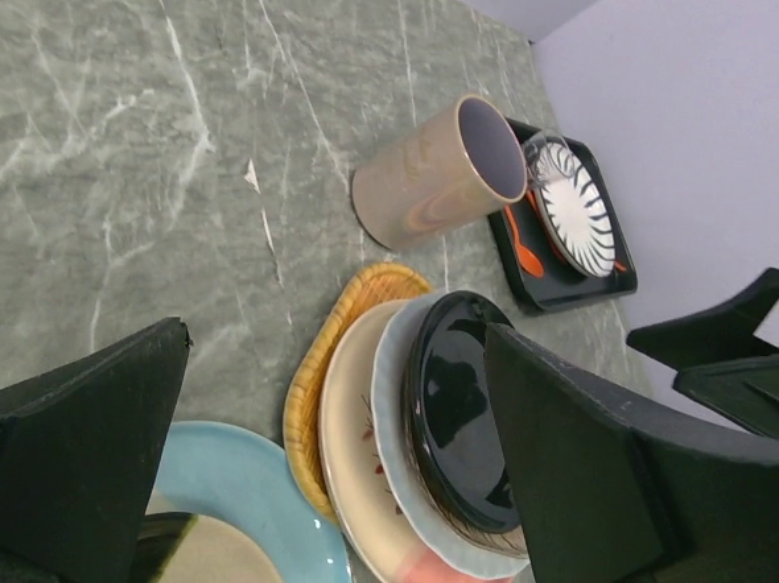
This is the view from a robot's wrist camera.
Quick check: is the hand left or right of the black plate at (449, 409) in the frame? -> Left.
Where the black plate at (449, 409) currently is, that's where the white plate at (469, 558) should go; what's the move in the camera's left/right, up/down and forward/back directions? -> 0.4 centimetres to the left, 7.1 centimetres up and 4.1 centimetres forward.
